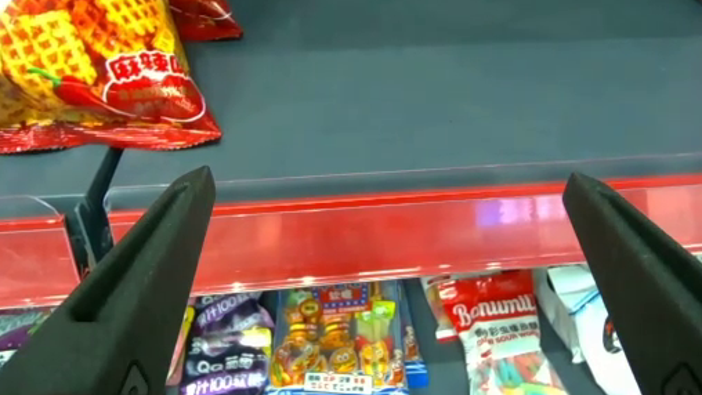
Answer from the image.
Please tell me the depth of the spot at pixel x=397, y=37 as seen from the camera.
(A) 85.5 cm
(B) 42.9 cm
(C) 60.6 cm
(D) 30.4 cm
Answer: (D)
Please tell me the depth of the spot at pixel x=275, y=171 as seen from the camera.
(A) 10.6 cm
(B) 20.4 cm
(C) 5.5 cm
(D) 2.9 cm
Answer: (B)
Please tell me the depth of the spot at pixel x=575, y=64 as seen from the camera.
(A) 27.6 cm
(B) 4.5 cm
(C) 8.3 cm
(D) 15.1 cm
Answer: (A)
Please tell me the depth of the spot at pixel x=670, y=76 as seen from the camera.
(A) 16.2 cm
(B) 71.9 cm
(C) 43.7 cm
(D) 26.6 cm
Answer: (D)
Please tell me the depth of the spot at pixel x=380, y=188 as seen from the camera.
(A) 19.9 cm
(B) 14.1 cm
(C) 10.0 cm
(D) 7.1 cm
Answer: (A)
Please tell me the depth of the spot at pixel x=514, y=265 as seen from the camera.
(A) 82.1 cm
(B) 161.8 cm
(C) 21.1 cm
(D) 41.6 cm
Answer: (C)
